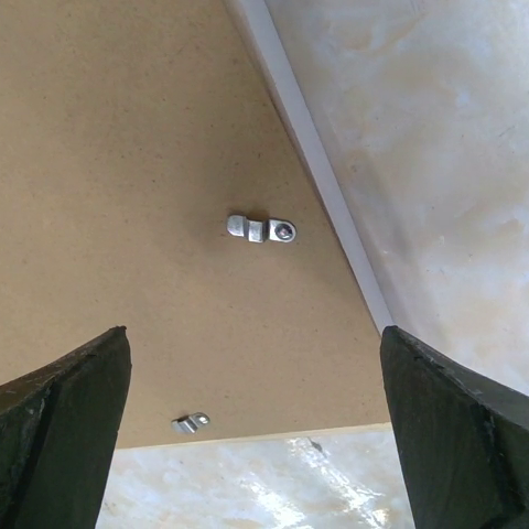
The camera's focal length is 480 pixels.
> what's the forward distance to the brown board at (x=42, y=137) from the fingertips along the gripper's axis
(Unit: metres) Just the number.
0.059
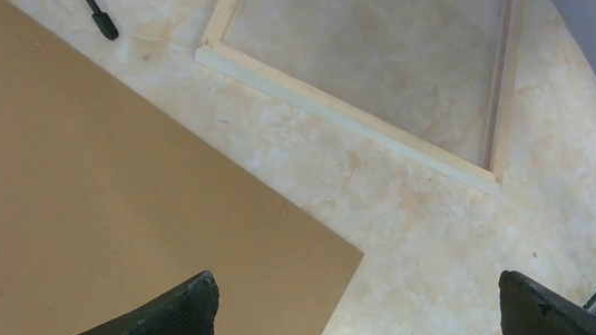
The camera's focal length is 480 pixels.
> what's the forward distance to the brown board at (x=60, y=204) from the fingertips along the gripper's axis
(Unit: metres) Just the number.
0.157
